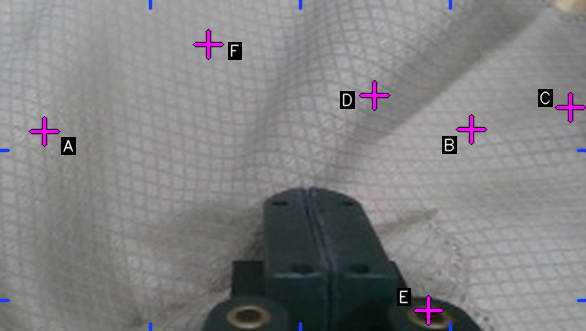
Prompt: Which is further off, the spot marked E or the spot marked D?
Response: the spot marked D

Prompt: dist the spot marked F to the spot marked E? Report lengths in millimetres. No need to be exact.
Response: ~87 millimetres

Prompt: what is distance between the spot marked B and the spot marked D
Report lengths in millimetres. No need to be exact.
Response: ~26 millimetres

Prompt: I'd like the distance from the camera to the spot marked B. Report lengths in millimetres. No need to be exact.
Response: ~129 millimetres

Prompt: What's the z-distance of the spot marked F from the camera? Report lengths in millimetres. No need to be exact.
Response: ~131 millimetres

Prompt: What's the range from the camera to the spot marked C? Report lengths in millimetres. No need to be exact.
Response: ~134 millimetres

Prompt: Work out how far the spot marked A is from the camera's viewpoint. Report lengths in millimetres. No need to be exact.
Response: ~118 millimetres

